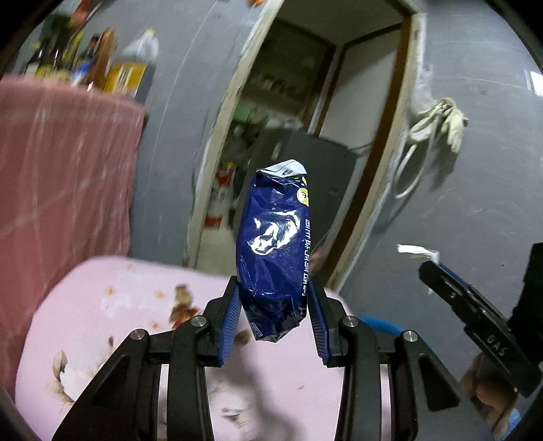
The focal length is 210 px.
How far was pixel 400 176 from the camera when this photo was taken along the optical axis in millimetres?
827

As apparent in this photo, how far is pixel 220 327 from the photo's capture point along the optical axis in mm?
76

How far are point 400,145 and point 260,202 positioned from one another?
920 mm

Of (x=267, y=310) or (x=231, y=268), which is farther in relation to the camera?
(x=231, y=268)

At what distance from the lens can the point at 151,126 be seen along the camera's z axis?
1.581ft

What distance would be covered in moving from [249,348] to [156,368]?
0.173 metres

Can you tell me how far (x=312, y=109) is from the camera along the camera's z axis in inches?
67.52

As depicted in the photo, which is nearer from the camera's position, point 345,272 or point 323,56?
point 345,272

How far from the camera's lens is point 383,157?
0.817 m

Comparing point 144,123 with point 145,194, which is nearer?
point 144,123

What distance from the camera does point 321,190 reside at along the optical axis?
1.187m

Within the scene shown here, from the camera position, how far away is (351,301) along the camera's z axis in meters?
1.042

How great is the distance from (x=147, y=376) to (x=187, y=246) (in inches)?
27.50

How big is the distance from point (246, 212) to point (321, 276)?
3.457ft

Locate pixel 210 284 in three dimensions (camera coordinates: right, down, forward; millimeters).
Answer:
(-95, 84, 301)

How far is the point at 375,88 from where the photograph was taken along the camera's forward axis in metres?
1.069

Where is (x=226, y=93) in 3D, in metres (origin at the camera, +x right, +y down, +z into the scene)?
(-0.140, -0.408, 0.523)
